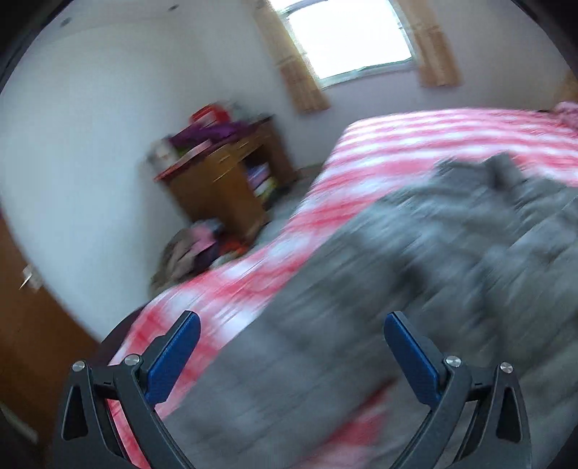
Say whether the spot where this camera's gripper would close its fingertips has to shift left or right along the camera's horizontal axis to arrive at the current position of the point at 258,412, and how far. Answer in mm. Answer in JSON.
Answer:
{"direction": "left", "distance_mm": 29}

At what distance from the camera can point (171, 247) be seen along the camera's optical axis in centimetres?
152.3

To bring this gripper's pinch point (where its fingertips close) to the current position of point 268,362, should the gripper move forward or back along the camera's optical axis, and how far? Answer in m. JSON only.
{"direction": "forward", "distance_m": 0.072}

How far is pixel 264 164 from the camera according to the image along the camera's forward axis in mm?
1969

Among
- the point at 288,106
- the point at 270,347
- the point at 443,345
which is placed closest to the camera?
the point at 443,345

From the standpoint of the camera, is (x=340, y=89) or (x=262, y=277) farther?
(x=340, y=89)

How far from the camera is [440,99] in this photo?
1309 mm

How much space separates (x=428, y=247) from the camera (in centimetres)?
20.5

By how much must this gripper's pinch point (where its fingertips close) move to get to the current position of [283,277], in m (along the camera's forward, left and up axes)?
(0.207, 0.011, -0.012)

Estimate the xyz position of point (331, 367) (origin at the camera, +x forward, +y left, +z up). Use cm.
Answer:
(18.0, -3.7, -10.9)

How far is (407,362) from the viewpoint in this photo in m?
0.080

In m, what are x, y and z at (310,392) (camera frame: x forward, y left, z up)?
(0.167, -0.017, -0.129)

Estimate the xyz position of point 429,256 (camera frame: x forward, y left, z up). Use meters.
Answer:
(0.198, -0.143, -0.009)

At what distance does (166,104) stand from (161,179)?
82.6 centimetres

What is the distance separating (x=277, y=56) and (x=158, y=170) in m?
1.514

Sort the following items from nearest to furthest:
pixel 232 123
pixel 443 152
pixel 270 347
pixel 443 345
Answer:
pixel 443 345, pixel 270 347, pixel 443 152, pixel 232 123

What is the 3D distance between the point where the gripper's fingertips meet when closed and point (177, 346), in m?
0.070

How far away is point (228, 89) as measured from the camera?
6.331ft

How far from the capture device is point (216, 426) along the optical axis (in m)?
0.150

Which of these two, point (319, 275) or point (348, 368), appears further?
point (319, 275)

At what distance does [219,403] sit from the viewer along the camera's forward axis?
6.74 inches

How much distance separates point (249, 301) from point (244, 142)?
1.642m

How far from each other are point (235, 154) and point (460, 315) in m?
1.703

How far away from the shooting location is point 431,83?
3.988ft

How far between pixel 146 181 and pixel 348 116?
6.126 ft

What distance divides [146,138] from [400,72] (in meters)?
2.265

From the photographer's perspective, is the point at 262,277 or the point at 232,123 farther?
the point at 232,123
